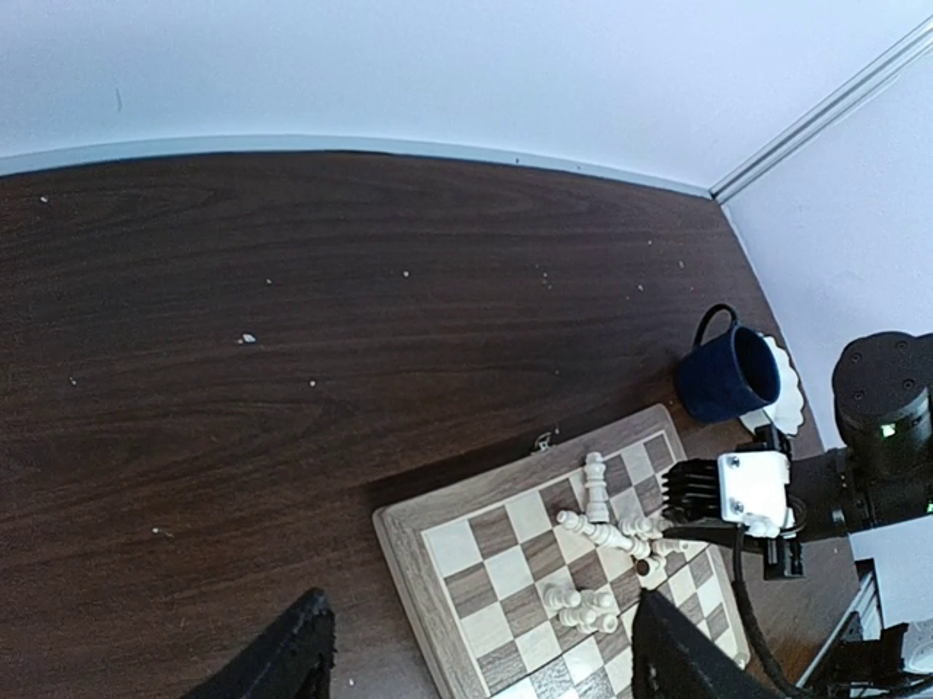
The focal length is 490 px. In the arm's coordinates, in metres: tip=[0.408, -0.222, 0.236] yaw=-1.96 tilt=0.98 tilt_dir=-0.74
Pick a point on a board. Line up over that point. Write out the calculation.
Board: at (477, 546)
Spot straight below the gripper: (320, 594)
Offset right in the image ≈ 0.096 m
Offset up in the image ≈ 0.037 m
Image right, in the arm's axes = (cos(yaw), sin(yaw)) = (cos(-1.96), sin(-1.96)) = (-0.379, -0.925)
Image up, in the arm's axes = (-sin(yaw), cos(yaw)) = (0.925, -0.379)
Move = offset right × image right + offset up × image up = 0.096 × (-0.379, -0.925) + 0.037 × (0.925, -0.379) = (-0.002, -0.103) m
Target = tip + move = (0.408, -0.222) + (-0.002, -0.103) = (0.406, -0.325) m
Distance to move = √((-0.002)² + (-0.103)²) = 0.103 m
Lined up before the move (within 0.02 m)? 0.103 ≥ 0.02, so no
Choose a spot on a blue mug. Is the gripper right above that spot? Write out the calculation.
Blue mug: at (726, 379)
Spot straight below the gripper: (320, 594)
Offset right in the image ≈ 0.342 m
Offset up in the image ≈ 0.191 m
Image right, in the arm's axes = (cos(yaw), sin(yaw)) = (cos(-1.96), sin(-1.96)) = (-0.379, -0.925)
Image up, in the arm's axes = (-sin(yaw), cos(yaw)) = (0.925, -0.379)
Move = offset right × image right + offset up × image up = 0.342 × (-0.379, -0.925) + 0.191 × (0.925, -0.379) = (0.047, -0.389) m
Target = tip + move = (0.408, -0.222) + (0.047, -0.389) = (0.455, -0.611) m
Distance to move = √(0.047² + (-0.389)²) = 0.392 m
Lined up (within 0.02 m)? 0.392 ≥ 0.02, so no
